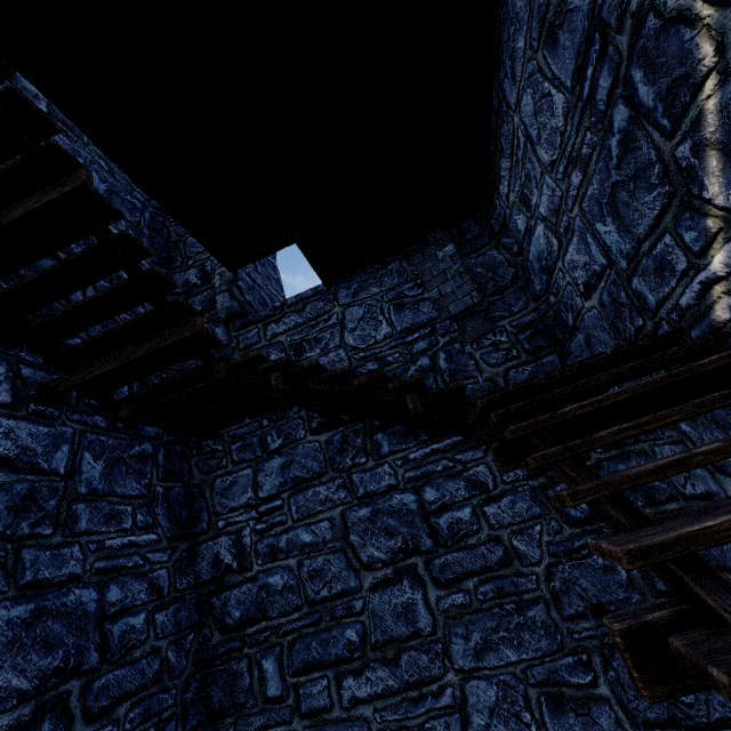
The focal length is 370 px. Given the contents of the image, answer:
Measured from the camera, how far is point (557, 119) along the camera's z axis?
326cm

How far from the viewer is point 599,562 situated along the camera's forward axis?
407 cm

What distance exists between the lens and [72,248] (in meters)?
5.37

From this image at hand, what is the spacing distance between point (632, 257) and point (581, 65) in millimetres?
1499

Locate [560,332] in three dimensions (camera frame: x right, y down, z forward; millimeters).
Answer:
(2562, -428, 4809)

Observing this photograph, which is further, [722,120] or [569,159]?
[569,159]

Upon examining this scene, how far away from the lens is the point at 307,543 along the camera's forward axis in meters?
4.98

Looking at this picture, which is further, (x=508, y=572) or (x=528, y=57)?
(x=508, y=572)

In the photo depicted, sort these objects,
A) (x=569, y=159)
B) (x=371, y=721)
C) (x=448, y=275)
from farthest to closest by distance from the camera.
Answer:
(x=448, y=275) > (x=371, y=721) > (x=569, y=159)

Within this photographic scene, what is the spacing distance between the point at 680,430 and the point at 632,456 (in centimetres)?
102

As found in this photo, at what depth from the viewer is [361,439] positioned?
17.3ft

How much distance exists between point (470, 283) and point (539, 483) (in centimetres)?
291

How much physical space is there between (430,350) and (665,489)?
10.2 ft

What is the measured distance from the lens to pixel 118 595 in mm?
4117

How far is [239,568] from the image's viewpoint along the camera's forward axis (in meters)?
5.11

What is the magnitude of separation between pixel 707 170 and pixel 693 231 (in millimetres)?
381

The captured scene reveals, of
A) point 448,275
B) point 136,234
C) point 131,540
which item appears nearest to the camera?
point 131,540

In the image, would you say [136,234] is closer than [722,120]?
No

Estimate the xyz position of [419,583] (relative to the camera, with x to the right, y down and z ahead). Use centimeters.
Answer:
(66, 266, 446)

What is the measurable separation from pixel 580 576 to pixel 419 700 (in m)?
2.27

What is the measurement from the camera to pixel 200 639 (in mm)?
4801

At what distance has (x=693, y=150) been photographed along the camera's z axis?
214 cm

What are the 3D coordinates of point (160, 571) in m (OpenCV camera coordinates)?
(-2.66, 2.68, 4.75)
